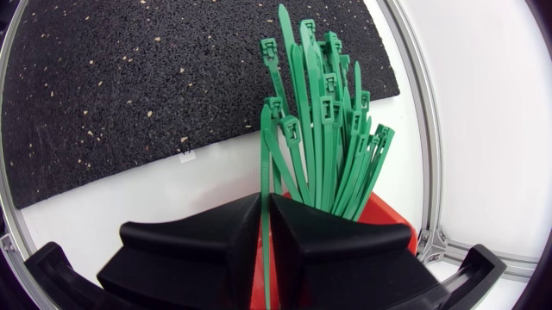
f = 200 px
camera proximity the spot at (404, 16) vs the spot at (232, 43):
The spot at (232, 43)
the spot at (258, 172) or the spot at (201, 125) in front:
The spot at (201, 125)
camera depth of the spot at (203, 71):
15.8 cm
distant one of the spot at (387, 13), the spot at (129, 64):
The spot at (387, 13)
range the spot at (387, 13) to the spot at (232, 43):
34.1 cm
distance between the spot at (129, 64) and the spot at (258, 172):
16.0 cm
